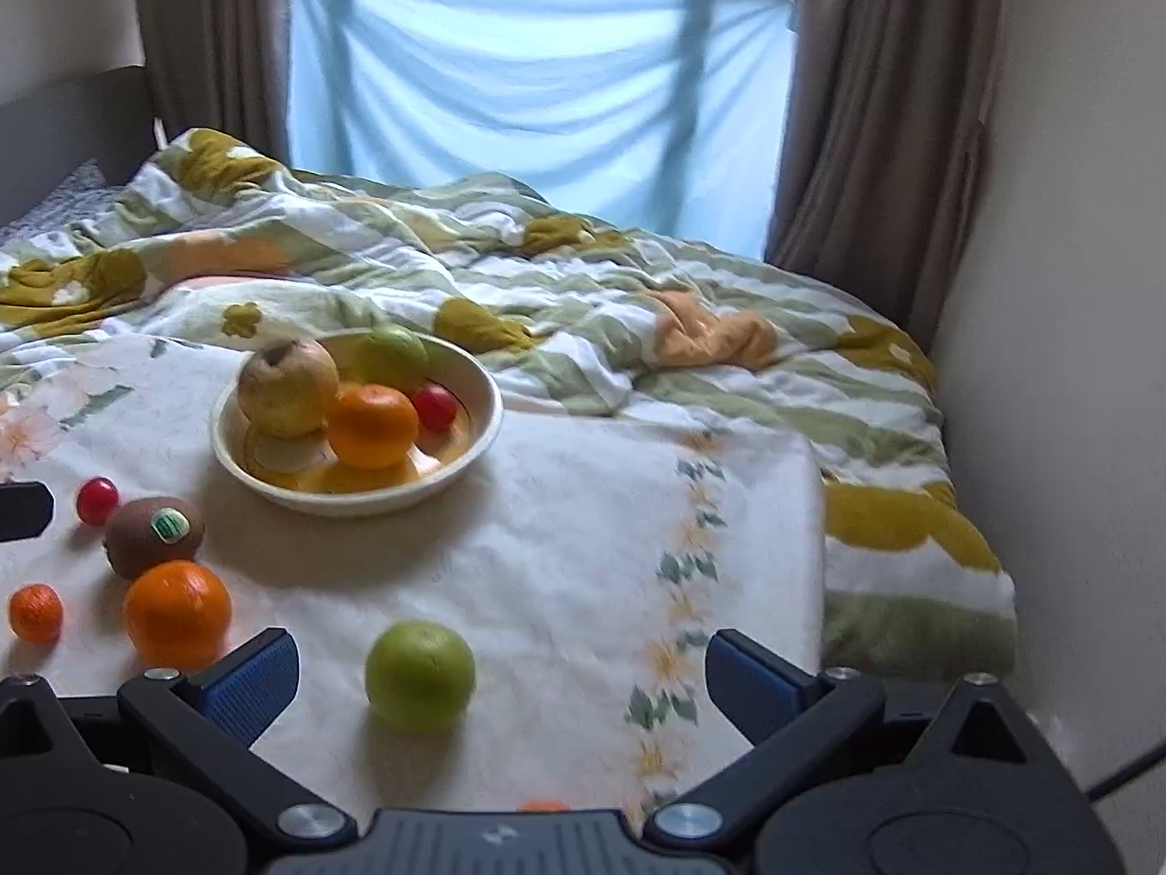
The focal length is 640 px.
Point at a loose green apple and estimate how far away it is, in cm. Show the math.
Location: (420, 675)
Edges: (364, 677), (475, 677)
Size in the image = 475 − 364 = 111 px
True size ≈ 4.9 cm
Depth = focal length × true size ÷ size in the image = 640 × 4.9 ÷ 111 = 28.3 cm
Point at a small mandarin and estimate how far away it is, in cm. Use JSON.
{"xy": [34, 612], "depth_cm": 28.0}
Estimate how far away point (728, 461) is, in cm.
44.1
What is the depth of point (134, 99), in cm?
133.5
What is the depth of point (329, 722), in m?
0.28
